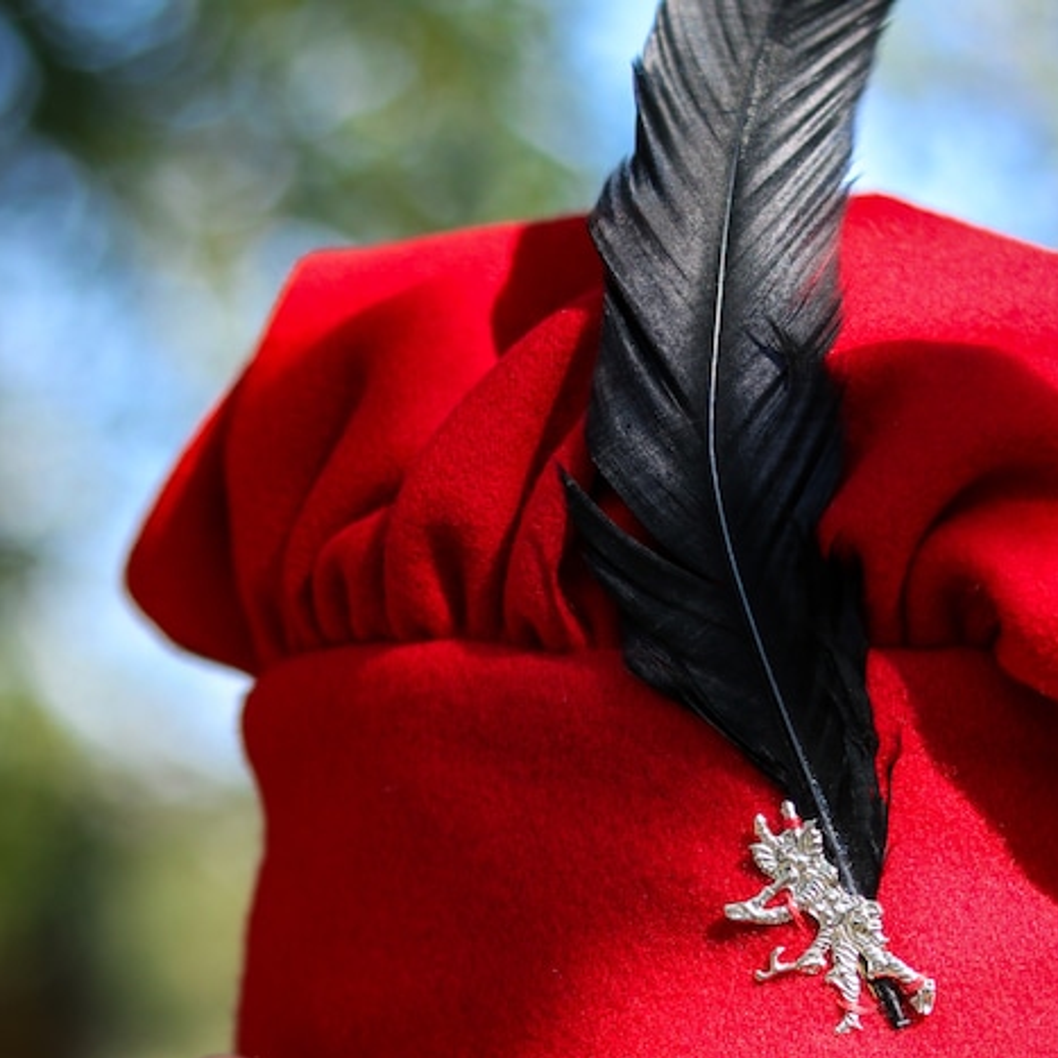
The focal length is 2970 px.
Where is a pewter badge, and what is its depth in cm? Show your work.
Position in the image: (832, 925)
Opposite edges: (755, 818), (907, 1025)
Size in the image = √((907 − 755)² + (1025 − 818)²) = 257 px
Physical size ≈ 3.8 cm
Depth = focal length × physical size / size in the image = 2970 × 3.8 / 257 = 43.9 cm
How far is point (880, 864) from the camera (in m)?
0.445
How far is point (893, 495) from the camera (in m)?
0.445
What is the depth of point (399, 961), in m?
0.470
